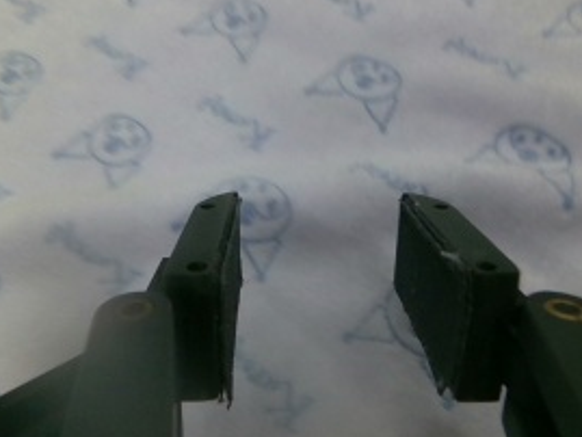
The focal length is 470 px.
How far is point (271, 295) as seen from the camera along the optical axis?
13.5 centimetres

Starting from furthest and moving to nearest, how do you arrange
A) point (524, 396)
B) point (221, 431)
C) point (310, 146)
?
point (310, 146), point (221, 431), point (524, 396)

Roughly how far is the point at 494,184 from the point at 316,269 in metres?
0.058

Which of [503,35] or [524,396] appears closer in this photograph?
[524,396]

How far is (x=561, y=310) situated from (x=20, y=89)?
0.179 m

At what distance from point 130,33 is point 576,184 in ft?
0.523

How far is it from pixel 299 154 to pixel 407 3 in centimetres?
7.3

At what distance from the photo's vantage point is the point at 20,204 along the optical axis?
0.489ft

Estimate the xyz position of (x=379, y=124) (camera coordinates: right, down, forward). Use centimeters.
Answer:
(2.9, -3.0, 15.2)

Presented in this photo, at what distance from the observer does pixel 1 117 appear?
0.532 feet

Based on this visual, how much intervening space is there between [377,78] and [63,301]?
121 millimetres

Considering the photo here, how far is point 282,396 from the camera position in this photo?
0.125m

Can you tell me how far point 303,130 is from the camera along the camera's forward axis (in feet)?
0.503

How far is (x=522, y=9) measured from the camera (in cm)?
16.8

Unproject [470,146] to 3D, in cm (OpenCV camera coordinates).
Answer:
(5.6, -2.3, 14.7)

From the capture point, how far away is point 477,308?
0.072m

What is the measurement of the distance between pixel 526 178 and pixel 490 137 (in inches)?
0.68

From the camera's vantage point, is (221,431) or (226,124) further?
(226,124)

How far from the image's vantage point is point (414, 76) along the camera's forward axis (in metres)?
0.156

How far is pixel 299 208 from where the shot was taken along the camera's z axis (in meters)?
0.141

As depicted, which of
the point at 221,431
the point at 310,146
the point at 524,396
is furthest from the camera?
the point at 310,146

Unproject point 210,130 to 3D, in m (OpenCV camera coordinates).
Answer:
(-0.027, -0.029, 0.156)
